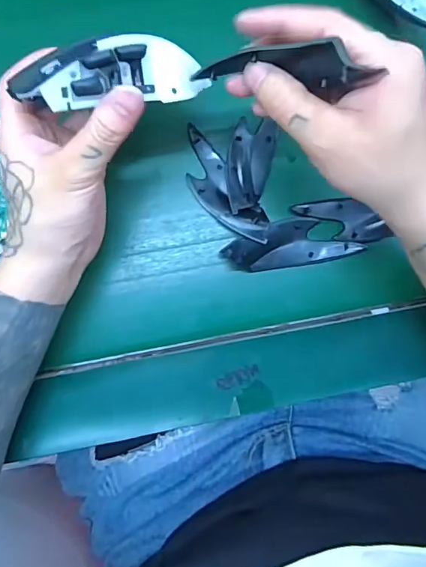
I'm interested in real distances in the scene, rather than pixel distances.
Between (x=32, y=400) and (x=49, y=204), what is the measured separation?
0.497 feet

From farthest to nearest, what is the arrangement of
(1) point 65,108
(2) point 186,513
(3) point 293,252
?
(2) point 186,513, (3) point 293,252, (1) point 65,108

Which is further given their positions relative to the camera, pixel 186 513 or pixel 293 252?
pixel 186 513

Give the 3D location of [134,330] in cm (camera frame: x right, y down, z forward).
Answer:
(-5.7, 2.8, 34.1)

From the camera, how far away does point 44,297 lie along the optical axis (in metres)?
0.27

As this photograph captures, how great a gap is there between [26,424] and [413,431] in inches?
13.63

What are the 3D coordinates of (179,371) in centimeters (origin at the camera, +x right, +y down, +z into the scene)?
(-2.4, 5.6, 34.0)

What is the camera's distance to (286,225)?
333mm

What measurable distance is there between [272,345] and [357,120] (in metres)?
0.18

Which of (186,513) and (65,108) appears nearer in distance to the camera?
(65,108)

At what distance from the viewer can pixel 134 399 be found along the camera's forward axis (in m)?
0.34

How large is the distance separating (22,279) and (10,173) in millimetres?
60

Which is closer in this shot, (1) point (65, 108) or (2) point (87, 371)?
(1) point (65, 108)

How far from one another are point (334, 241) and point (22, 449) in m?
0.26

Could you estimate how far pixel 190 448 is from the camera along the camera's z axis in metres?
0.47

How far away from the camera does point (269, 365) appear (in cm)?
34.1

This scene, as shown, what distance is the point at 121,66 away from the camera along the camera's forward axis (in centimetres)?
22.5

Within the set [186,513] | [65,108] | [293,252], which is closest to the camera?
[65,108]

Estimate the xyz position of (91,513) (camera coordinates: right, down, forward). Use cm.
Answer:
(-12.0, 21.6, 50.0)

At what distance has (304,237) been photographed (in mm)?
335

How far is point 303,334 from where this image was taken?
34.3 cm

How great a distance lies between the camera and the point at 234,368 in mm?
338

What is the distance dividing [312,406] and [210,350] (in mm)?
187
